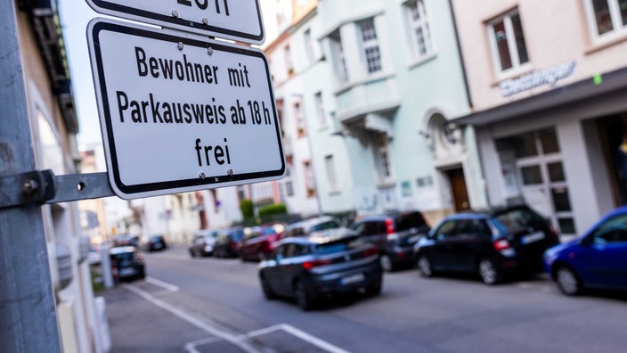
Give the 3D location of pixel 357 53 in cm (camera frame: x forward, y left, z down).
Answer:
(1980, -157, -435)

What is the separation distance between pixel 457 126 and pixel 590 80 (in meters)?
5.38

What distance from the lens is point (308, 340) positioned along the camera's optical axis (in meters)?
9.16

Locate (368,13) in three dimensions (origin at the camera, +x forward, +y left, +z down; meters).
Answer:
(19.11, -1.88, -5.58)

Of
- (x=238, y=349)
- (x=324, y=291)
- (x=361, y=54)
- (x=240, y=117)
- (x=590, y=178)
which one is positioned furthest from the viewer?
(x=361, y=54)

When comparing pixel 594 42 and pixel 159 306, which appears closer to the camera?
pixel 594 42

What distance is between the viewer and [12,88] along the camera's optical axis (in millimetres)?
1360

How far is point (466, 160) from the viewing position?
17500 millimetres

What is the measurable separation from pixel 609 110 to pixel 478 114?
11.9ft

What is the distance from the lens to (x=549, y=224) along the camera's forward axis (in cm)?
1183

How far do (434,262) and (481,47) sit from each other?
6757mm

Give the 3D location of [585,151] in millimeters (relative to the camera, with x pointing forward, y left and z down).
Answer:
(13867, -6776, -610)

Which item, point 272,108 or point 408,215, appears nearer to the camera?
point 272,108

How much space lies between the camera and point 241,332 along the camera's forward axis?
1068cm

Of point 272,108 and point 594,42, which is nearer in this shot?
point 272,108

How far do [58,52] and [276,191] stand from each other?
1801cm

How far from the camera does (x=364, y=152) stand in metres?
21.9

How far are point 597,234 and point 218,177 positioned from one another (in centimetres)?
864

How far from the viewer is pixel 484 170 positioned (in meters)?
17.0

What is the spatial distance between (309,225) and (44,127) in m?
14.7

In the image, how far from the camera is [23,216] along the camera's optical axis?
4.31 ft

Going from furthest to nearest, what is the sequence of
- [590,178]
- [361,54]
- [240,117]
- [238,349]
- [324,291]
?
[361,54] > [590,178] > [324,291] > [238,349] > [240,117]

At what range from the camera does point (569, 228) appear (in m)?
15.1
